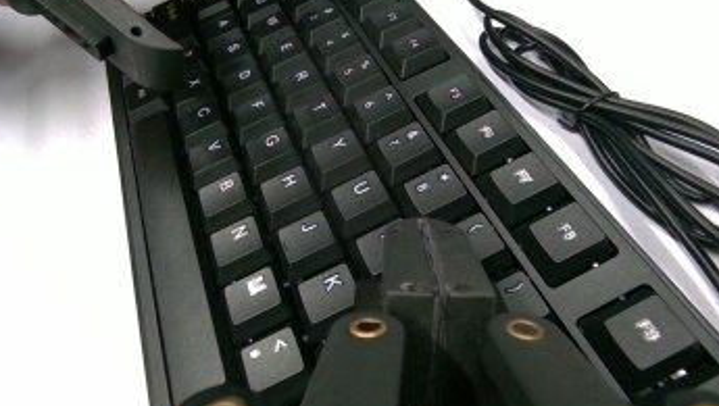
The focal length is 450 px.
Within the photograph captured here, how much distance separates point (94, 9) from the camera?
0.130 meters

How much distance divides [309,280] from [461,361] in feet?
0.183

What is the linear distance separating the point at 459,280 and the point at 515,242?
0.049 meters

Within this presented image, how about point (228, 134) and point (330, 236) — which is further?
point (228, 134)

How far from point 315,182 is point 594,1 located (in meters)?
0.142

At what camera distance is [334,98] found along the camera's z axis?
0.510ft

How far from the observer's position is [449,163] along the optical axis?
0.440 ft

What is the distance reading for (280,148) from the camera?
0.149 metres

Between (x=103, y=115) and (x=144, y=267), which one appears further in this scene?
(x=103, y=115)

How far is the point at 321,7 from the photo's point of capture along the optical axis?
0.611 ft

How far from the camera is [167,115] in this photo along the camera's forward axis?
0.174 meters

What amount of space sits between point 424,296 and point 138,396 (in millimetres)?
105

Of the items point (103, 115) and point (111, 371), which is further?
point (103, 115)

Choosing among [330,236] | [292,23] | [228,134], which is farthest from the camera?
[292,23]

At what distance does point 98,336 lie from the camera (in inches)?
5.76

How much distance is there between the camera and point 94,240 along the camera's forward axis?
16.9 cm

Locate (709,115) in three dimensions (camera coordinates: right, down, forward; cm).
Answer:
(11.5, -2.9, 14.5)

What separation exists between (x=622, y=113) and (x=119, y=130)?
7.05 inches

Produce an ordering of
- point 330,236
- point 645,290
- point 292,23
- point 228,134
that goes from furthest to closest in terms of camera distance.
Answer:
1. point 292,23
2. point 228,134
3. point 330,236
4. point 645,290

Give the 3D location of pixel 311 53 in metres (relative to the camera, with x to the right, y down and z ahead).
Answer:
(-0.018, -0.058, 0.178)

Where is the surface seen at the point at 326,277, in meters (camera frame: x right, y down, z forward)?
(-0.009, 0.020, 0.119)

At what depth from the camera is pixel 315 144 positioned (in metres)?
0.146

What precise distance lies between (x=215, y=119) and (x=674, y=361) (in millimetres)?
152
